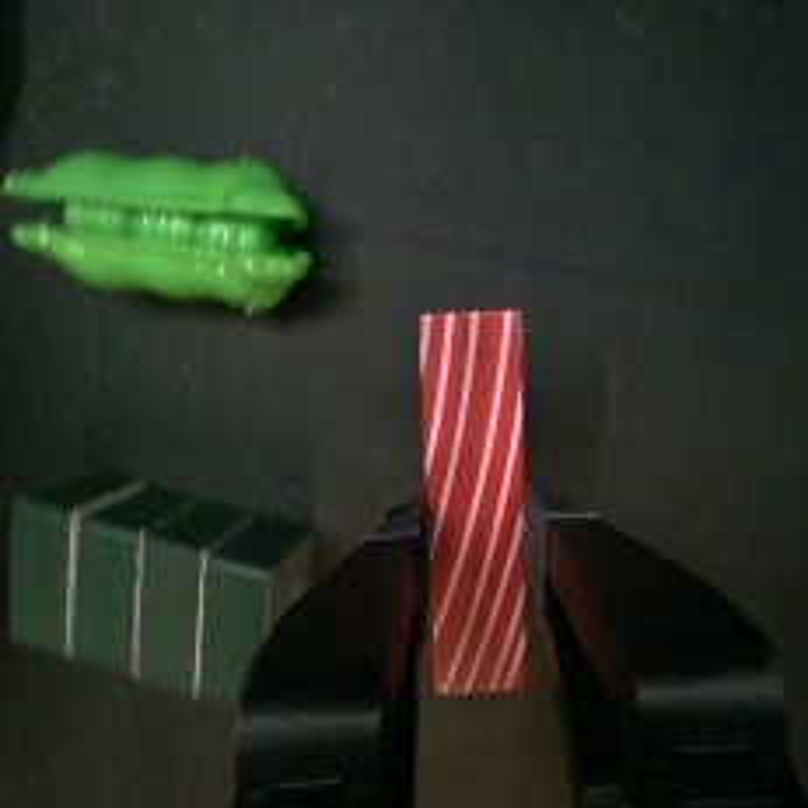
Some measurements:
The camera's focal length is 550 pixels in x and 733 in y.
Input: Which image direction, left or right, takes a centred tool away from the roll at (145, 578)?
A) right
B) left
Output: A
Input: If the peas at (166, 229) and the salmon at (473, 494) swapped places, which way would the salmon at (473, 494) have to move across the image, left or right?
A) left
B) right
Output: A
Input: Select true or false: the peas at (166, 229) is to the left of the salmon at (473, 494).
A) true
B) false
Output: A
Input: If you stood in front of the camera facing into its lens, which hand would be on the side of the roll at (145, 578): right or left?
A) left
B) right
Output: B
